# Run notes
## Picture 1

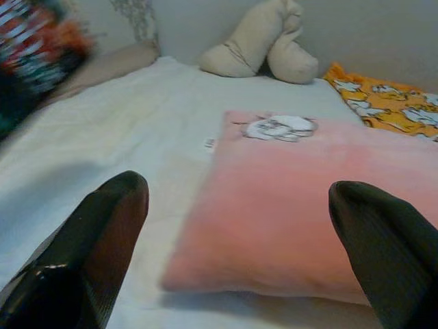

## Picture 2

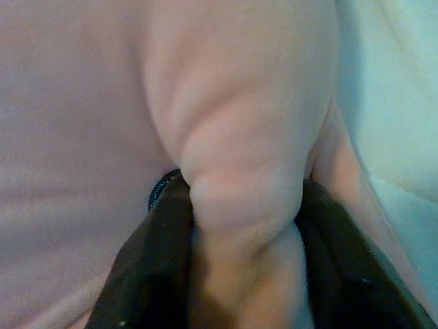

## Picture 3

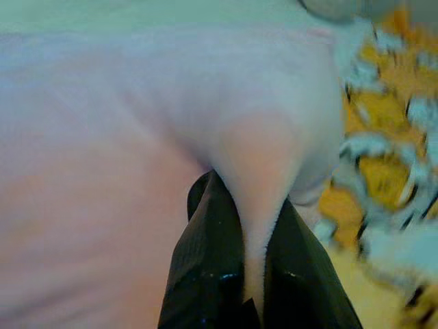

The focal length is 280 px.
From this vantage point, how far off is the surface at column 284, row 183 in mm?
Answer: 69 mm
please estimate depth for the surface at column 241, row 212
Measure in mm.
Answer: 66 mm
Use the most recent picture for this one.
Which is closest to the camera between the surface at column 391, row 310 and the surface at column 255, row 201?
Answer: the surface at column 255, row 201
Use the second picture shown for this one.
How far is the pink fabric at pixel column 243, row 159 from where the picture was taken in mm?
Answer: 69 mm
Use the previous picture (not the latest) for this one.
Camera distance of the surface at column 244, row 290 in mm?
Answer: 68 mm
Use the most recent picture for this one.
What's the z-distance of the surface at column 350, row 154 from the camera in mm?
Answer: 443 mm
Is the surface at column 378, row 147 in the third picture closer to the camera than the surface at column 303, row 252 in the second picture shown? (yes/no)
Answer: no
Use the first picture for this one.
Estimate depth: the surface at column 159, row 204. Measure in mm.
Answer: 399 mm
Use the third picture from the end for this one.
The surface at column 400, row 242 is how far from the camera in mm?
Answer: 65 mm
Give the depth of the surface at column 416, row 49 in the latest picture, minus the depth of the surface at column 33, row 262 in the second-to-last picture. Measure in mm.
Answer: 747 mm
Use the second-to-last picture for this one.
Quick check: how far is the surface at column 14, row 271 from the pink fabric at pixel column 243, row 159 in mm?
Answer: 76 mm
